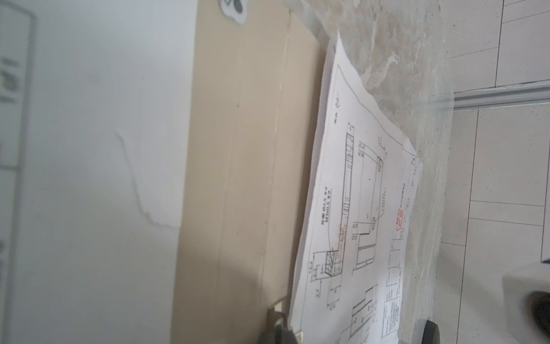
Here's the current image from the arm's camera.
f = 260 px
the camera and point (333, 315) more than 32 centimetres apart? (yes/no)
no
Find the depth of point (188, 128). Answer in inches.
3
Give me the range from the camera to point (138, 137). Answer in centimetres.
6
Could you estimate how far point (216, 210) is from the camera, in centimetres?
8
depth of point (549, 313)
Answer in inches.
4
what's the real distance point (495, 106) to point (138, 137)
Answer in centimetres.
76
